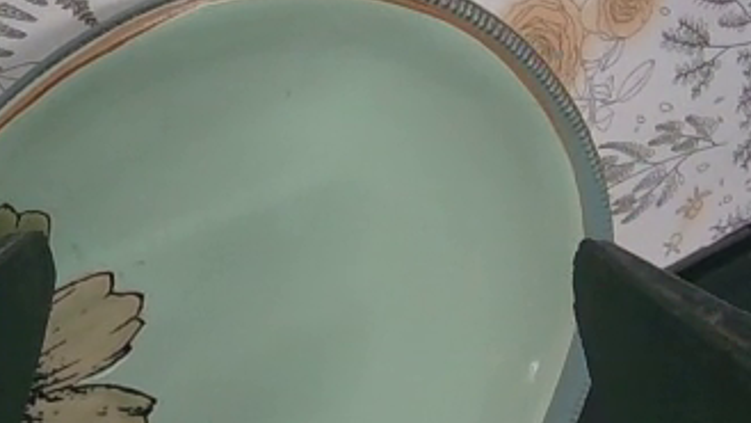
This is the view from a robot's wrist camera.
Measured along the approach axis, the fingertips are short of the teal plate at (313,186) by 56 mm.
